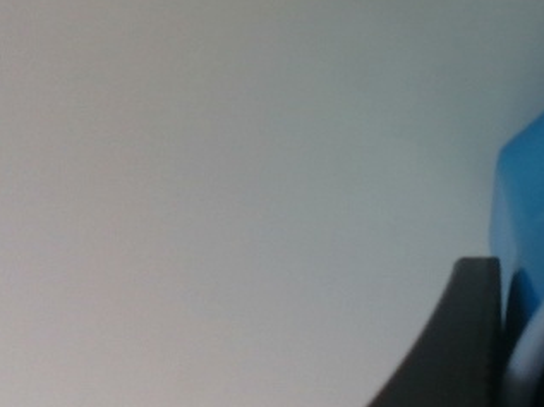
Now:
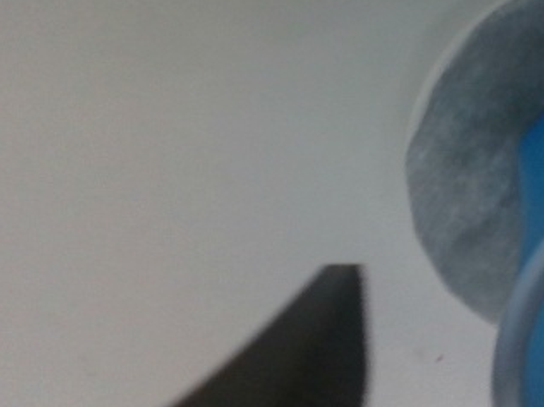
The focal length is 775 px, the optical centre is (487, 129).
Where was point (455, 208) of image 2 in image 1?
out of view
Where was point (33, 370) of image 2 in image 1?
out of view
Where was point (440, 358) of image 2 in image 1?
out of view
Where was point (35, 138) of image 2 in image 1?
out of view
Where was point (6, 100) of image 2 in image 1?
out of view
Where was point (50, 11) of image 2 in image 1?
out of view
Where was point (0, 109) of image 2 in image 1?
out of view
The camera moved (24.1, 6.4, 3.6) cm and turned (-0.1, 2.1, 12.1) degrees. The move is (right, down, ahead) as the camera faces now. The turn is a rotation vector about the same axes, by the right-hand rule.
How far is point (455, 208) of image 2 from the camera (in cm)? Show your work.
Same point in image 1: out of view, so can't triangulate
Depth by eye ≈ 16.4 cm
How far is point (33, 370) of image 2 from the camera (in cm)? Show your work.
Same point in image 1: out of view, so can't triangulate
Depth by eye ≈ 17.1 cm
